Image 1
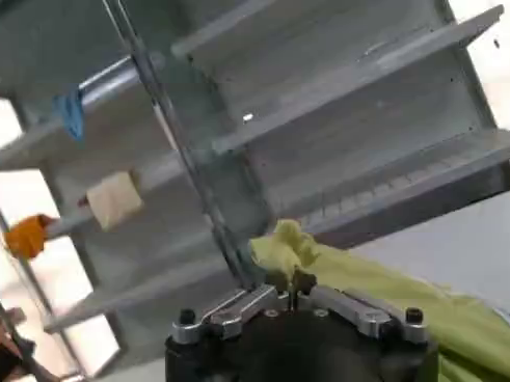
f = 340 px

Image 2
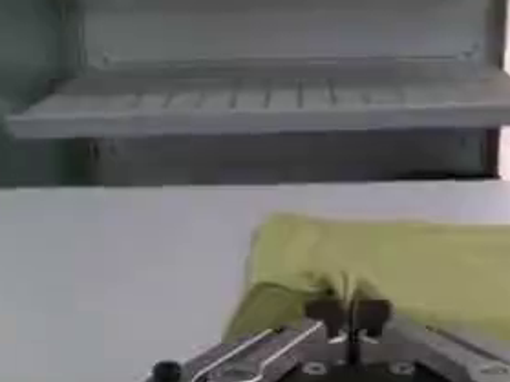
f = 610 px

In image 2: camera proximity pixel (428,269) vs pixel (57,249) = pixel (428,269)
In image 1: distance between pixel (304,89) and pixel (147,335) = 137 cm
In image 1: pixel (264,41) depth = 139 cm
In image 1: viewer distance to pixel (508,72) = 121 cm
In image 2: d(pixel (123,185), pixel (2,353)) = 108 cm
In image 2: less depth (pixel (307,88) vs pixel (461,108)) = pixel (461,108)
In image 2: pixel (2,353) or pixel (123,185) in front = pixel (2,353)
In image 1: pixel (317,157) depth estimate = 140 cm
